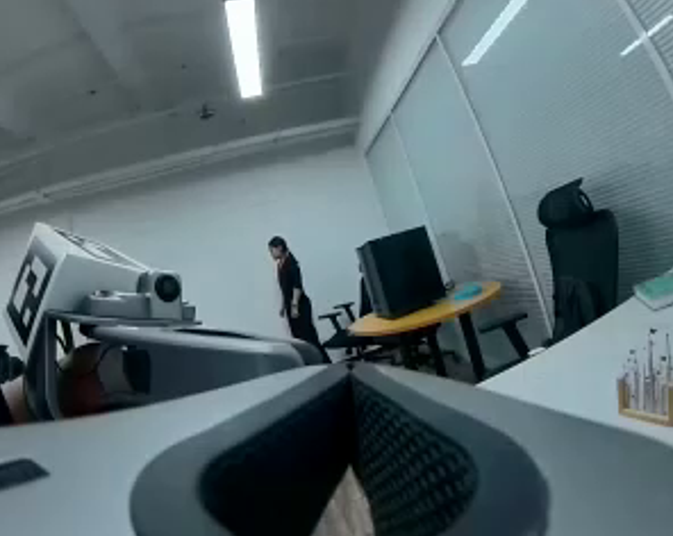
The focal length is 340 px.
Can you tell how far the card stand at (653, 384) is from the camera (m)?
0.39 meters
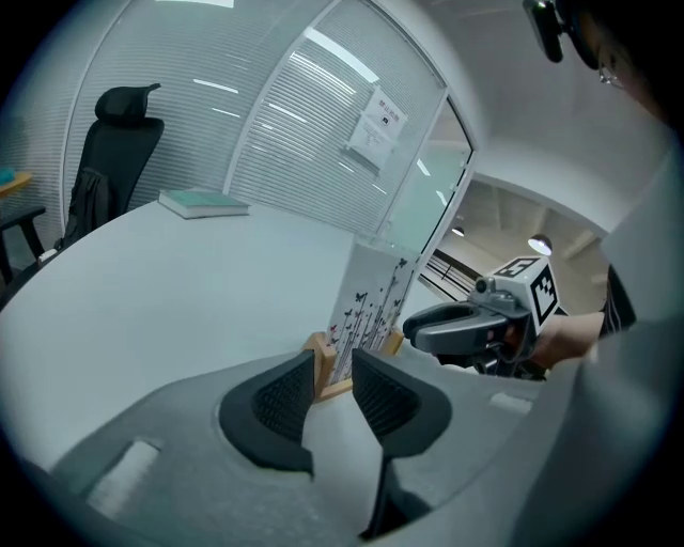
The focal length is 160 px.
Can you tell how far the card stand at (372, 299) is from the camera (m)?
0.13 meters
